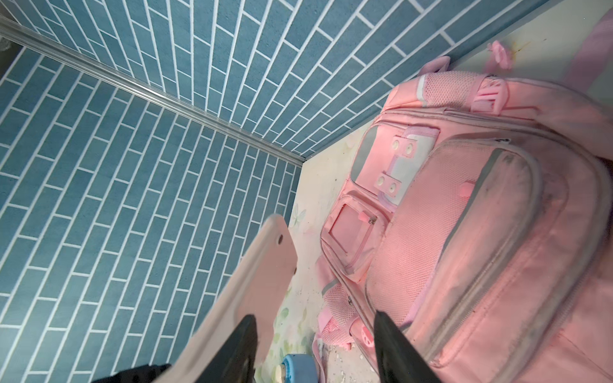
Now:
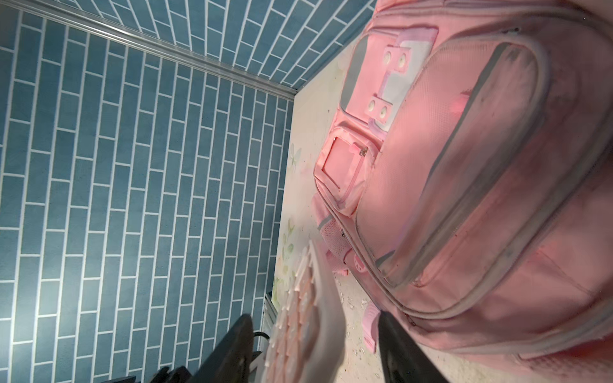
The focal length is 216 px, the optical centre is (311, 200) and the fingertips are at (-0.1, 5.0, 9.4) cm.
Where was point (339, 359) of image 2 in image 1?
out of view
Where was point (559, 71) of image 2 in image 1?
[547, 174]
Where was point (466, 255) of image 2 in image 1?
[487, 334]
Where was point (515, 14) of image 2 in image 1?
[504, 129]
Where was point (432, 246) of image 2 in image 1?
[454, 321]
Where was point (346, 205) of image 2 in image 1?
[355, 270]
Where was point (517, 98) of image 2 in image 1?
[518, 192]
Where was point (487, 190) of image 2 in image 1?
[502, 268]
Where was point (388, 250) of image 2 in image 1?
[403, 321]
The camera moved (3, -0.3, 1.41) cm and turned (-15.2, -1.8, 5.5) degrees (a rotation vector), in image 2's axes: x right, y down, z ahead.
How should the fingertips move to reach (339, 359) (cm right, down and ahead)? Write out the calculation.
Match in image 1: out of view, so can't triangulate
Depth ≈ 7.9 cm
Right of the camera ≈ 1.0 cm
Down from the camera ≈ 5.5 cm
From the fingertips = (right, down, depth) − fingertips = (1.0, 5.5, 7.9) − (-0.1, 5.0, 9.4) = (1.1, 0.5, -1.5) cm
If I closed now, would that point be between the fingertips? yes
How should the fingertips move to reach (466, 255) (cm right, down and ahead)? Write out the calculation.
Match in image 1: (487, 334)
Lens distortion: small, but non-square pixels can throw off triangulation
Depth ≈ 17.2 cm
Right of the camera ≈ 12.3 cm
Down from the camera ≈ 4.1 cm
From the fingertips = (right, down, depth) − fingertips = (12.3, 4.1, 17.2) − (-0.1, 5.0, 9.4) = (12.4, -0.9, 7.8) cm
If I closed now, would that point be between the fingertips? no
